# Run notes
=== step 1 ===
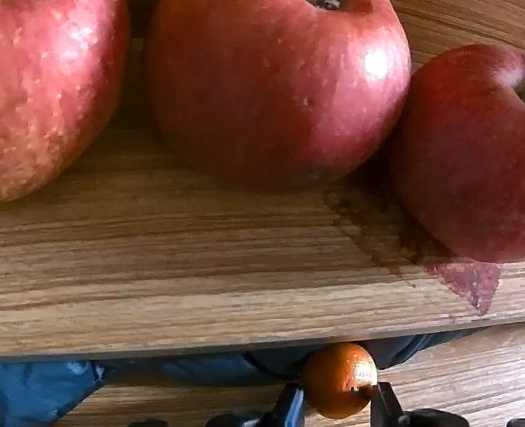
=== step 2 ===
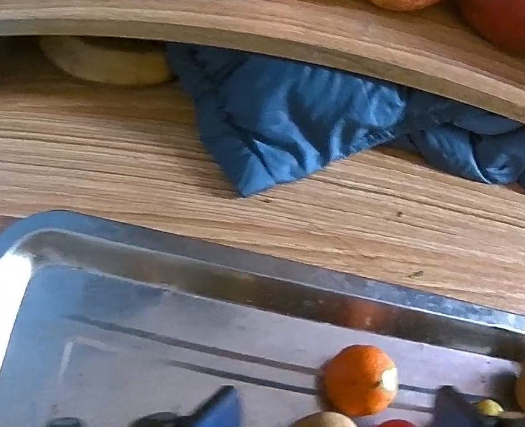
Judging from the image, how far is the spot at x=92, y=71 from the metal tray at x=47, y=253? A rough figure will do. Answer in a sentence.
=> Measured in 3D, the distance from the spot at x=92, y=71 to the metal tray at x=47, y=253 is 11 cm.
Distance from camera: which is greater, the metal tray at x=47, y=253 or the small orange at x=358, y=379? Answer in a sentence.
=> Of the metal tray at x=47, y=253 and the small orange at x=358, y=379, the more distant from the viewpoint is the metal tray.
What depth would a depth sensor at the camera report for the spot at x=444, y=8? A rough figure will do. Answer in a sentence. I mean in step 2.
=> The distance between the camera and the spot at x=444, y=8 comes out to 23 cm.
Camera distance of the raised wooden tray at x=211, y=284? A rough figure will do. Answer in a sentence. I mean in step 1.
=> The distance between the camera and the raised wooden tray at x=211, y=284 comes out to 11 cm.
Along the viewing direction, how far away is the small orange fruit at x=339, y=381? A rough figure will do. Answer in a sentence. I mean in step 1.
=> From the look of it, the small orange fruit at x=339, y=381 is 13 cm from the camera.
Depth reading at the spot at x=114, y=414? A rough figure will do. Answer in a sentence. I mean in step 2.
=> The camera depth at the spot at x=114, y=414 is 17 cm.
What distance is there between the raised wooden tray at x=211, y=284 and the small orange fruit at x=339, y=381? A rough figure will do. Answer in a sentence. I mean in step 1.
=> In the real scene, the raised wooden tray at x=211, y=284 and the small orange fruit at x=339, y=381 are separated by 5 cm, point to point.
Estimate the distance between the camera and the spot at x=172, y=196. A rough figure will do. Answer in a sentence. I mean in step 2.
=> The depth of the spot at x=172, y=196 is 22 cm.
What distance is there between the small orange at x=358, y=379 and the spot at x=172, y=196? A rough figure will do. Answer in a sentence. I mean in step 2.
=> distance from the small orange at x=358, y=379 to the spot at x=172, y=196 is roughly 13 cm
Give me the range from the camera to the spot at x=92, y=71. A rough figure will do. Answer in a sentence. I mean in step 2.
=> The spot at x=92, y=71 is at a depth of 25 cm.
